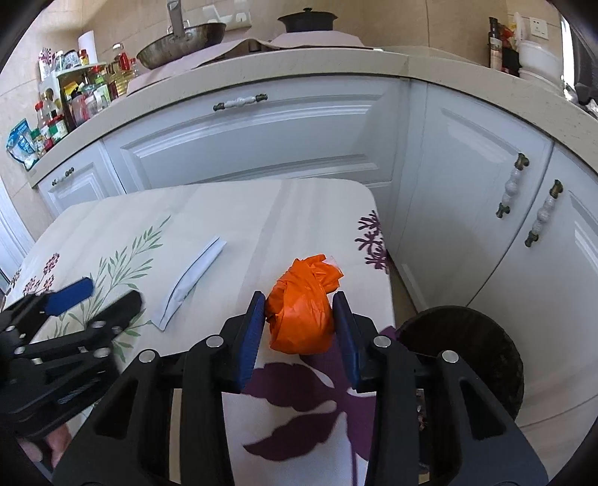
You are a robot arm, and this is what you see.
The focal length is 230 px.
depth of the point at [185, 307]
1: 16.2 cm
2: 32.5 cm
1
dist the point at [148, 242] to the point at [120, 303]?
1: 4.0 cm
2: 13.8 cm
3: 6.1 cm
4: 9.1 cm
2
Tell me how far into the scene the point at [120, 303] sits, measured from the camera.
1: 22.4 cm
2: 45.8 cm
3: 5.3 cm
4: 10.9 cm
4
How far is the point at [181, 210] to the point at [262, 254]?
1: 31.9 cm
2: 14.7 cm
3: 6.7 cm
2
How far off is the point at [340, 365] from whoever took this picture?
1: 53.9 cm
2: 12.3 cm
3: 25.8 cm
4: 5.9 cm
2
